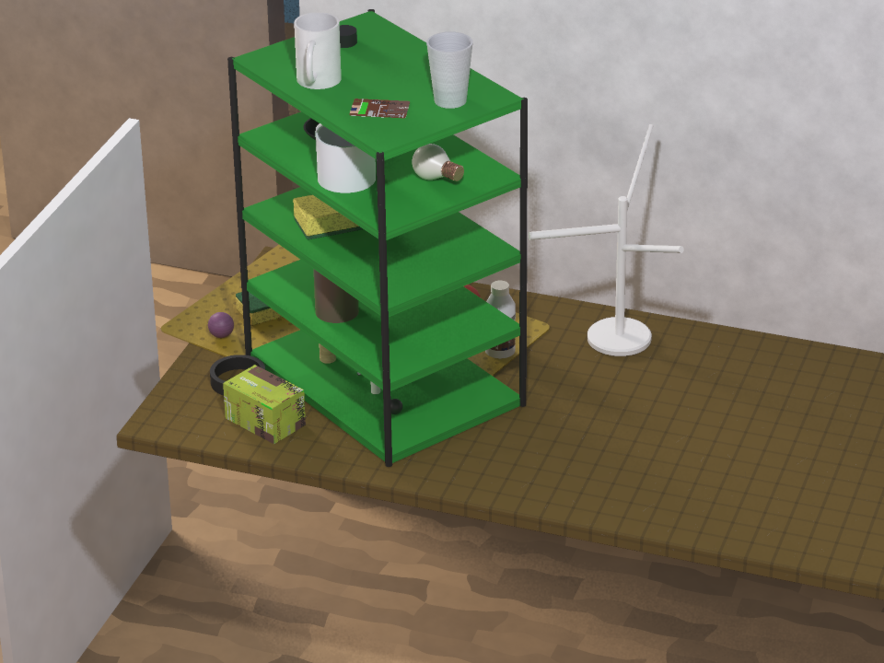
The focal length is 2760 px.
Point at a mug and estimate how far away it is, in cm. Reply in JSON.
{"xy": [342, 163], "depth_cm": 420.5}
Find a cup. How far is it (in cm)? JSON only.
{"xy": [449, 67], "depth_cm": 412.5}
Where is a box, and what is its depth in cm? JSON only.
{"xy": [264, 403], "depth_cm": 438.6}
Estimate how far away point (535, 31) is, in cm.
479.2
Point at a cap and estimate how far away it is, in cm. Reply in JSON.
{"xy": [347, 36], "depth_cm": 433.5}
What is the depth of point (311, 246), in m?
4.366
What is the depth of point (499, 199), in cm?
499.8
